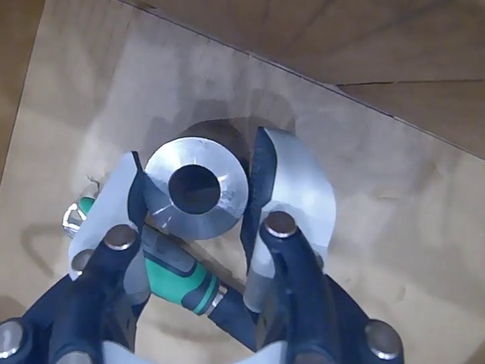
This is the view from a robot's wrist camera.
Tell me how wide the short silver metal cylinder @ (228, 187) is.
0.036m

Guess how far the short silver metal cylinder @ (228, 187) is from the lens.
0.109m

